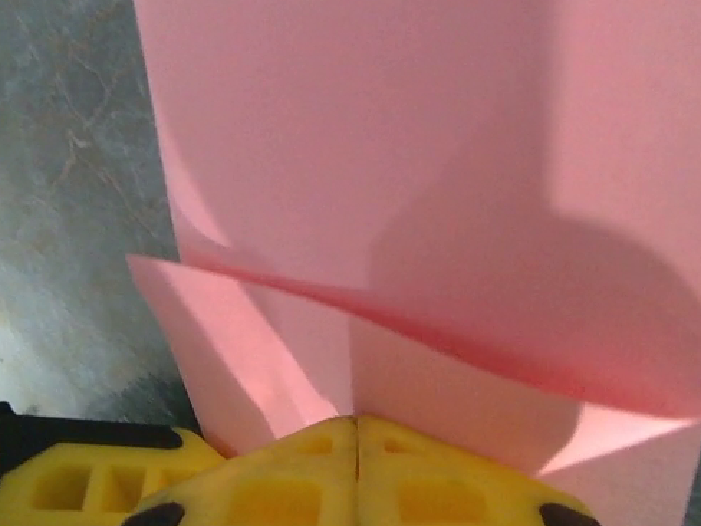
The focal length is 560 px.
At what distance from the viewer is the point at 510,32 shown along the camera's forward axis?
62mm

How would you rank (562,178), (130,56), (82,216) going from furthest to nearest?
1. (82,216)
2. (130,56)
3. (562,178)

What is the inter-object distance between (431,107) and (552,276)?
2.6 centimetres

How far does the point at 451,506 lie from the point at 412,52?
5.9cm

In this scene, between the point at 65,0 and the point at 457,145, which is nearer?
the point at 457,145

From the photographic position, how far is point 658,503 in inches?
2.64

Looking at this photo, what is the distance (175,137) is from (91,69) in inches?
1.69

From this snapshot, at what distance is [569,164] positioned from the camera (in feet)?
0.20

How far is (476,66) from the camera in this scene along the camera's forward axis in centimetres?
6.6

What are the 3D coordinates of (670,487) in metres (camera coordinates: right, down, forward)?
(0.037, 0.026, 0.066)

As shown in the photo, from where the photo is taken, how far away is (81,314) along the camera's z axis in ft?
0.62

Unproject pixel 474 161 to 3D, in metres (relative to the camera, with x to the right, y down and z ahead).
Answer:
(0.016, -0.013, 0.069)

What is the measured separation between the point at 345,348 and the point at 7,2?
0.486ft

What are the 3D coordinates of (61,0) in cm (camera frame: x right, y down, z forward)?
(-7.2, -6.5, 13.6)

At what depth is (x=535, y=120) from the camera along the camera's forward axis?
0.206 feet

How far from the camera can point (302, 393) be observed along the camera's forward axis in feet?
0.34

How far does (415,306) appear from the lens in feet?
0.27

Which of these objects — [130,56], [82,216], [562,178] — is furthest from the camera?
[82,216]

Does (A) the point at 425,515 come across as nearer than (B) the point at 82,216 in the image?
Yes

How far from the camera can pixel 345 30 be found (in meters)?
0.08

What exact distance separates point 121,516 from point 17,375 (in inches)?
7.90

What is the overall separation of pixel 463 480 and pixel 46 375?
0.22m

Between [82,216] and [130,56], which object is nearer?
[130,56]
